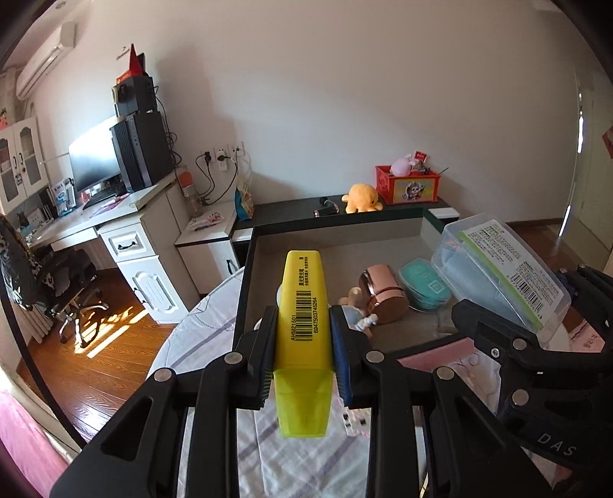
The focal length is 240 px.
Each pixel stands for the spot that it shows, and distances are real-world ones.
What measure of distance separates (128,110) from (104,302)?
143.6cm

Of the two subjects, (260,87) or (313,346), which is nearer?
(313,346)

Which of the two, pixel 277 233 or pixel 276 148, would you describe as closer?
pixel 277 233

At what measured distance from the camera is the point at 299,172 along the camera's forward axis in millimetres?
1282

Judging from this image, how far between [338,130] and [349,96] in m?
0.210

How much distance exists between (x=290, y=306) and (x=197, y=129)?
134.4 cm

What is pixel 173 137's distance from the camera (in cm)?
109.9

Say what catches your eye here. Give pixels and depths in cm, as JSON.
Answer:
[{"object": "striped cloth", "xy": [203, 337], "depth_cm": 25.6}, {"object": "yellow highlighter", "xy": [304, 307], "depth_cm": 10.8}, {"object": "teal case", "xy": [423, 284], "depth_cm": 24.2}, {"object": "rose-gold cylinder", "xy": [383, 291], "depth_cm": 22.9}, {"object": "dark-rimmed open box", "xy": [245, 276], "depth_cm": 26.3}, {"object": "desk", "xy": [127, 230], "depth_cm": 81.1}]

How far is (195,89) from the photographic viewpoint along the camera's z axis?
3.156 ft

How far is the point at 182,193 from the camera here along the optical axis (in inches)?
45.37

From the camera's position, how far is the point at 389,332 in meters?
0.232

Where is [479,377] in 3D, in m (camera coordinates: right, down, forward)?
(0.184, 0.130, 0.164)

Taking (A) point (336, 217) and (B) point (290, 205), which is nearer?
(A) point (336, 217)

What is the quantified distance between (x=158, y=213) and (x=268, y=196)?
64.6cm

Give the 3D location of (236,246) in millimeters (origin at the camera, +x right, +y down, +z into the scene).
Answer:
(-305, -26, 1095)

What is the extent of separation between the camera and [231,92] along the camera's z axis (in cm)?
100.4

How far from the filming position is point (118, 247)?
852 millimetres

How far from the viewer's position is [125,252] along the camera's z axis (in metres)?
0.873
